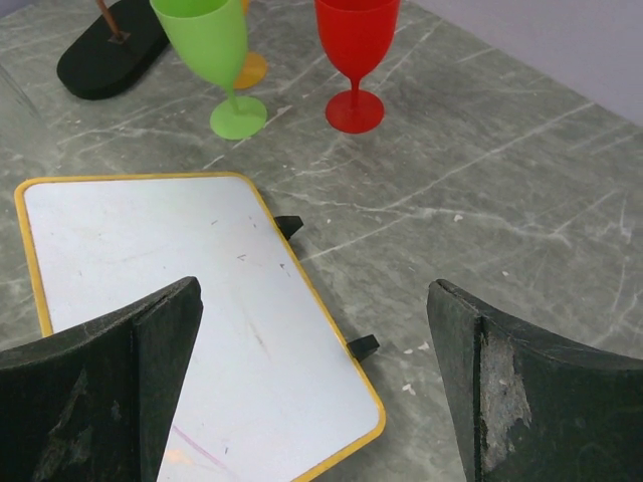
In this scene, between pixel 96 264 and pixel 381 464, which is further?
pixel 381 464

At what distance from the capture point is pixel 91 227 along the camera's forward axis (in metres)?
0.32

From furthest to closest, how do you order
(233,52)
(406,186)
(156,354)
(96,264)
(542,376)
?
(406,186), (233,52), (96,264), (156,354), (542,376)

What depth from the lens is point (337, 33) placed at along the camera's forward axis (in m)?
0.37

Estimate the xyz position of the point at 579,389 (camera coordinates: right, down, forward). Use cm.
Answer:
(4.0, 2.4, 6.3)

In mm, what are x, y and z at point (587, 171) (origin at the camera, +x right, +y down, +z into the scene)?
(297, -77, 450)

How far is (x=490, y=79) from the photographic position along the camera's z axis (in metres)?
0.52

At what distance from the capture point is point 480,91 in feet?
1.69

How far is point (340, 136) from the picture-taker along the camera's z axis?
19.38 inches

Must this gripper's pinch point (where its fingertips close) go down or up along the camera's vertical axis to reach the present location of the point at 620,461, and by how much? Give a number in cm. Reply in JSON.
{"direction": "down", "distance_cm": 1.7}

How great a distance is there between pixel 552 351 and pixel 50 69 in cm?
73.5

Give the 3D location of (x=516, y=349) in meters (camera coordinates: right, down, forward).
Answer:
(0.040, 0.024, 0.083)

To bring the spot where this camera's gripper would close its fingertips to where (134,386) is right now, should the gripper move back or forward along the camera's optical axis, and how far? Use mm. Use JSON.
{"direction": "back", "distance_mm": 55}

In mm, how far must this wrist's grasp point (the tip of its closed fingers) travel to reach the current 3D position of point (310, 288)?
228

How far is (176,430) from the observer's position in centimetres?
24.8

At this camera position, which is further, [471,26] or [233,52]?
[471,26]

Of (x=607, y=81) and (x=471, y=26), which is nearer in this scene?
(x=607, y=81)

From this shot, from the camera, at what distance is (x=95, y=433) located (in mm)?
79

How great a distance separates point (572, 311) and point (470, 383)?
336 mm

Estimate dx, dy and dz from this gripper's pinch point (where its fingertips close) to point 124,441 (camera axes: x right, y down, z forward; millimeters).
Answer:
(-44, 30, -59)

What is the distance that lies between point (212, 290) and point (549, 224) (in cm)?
35.1

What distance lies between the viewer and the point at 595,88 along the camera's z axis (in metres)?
0.49

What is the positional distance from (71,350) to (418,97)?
512 millimetres

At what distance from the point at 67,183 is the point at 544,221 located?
0.46 metres

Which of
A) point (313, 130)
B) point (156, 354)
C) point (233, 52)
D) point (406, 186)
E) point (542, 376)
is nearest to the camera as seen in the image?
point (542, 376)

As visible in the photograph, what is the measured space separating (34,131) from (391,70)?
1.603 ft

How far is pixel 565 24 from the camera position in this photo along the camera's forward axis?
0.46 m
